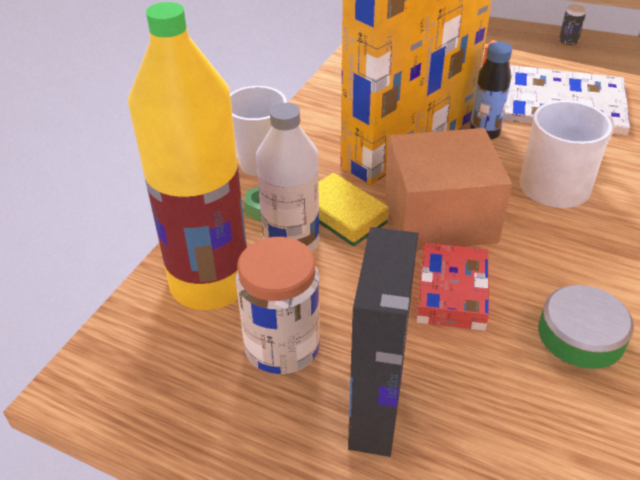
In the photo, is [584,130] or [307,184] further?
[584,130]

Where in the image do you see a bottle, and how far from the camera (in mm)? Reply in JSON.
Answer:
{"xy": [189, 162], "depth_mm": 623}

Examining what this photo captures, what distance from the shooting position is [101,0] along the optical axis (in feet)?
9.441

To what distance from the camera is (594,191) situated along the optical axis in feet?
2.917

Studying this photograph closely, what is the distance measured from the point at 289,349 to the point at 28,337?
1.165 metres

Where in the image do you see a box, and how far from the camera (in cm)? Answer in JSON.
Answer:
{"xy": [454, 286], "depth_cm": 74.0}

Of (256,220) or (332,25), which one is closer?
(256,220)

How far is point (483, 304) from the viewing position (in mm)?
722

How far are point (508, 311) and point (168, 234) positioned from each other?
355mm

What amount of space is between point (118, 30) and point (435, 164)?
221.2cm

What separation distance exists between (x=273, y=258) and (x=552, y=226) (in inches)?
14.78

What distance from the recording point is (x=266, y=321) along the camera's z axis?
63.6cm

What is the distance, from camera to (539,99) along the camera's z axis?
1.017 m

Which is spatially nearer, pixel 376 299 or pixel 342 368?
pixel 376 299

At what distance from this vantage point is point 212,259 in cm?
70.7

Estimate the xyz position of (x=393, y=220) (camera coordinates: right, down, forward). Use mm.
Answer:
(86, -23, 846)

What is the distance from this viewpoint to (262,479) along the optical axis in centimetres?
61.6

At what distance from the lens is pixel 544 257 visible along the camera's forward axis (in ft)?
2.646

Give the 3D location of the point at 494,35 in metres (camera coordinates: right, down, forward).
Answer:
(0.634, -0.743, 2.618)
